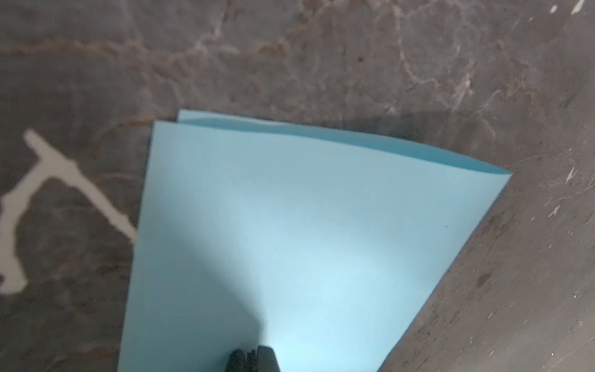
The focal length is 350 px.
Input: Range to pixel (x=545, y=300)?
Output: It's about 34.5cm away.
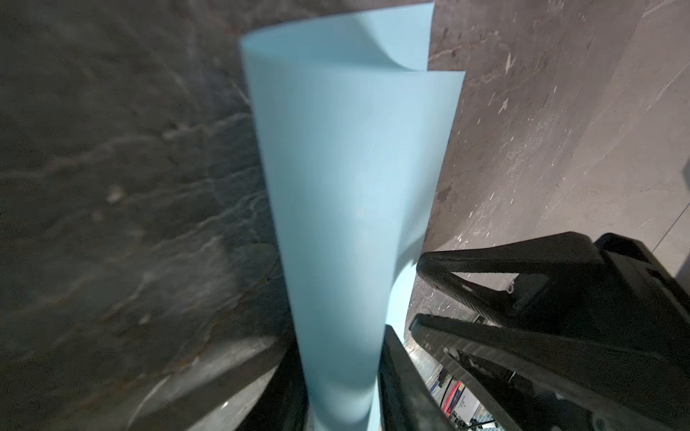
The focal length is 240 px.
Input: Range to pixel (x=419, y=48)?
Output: It's about 7.6cm away.
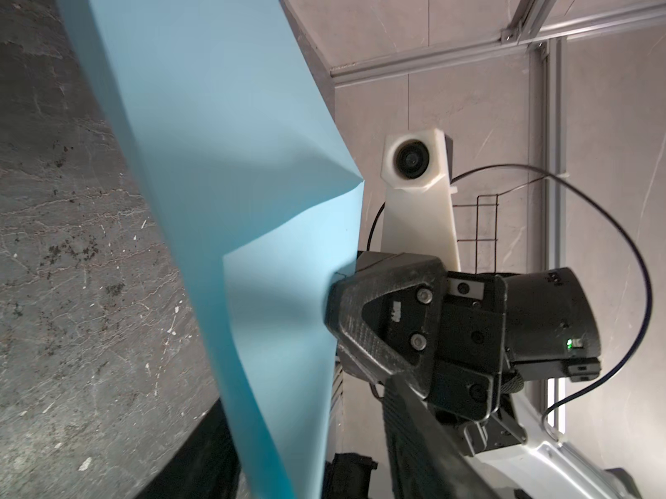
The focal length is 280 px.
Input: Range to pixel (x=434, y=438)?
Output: It's about 7.1cm away.
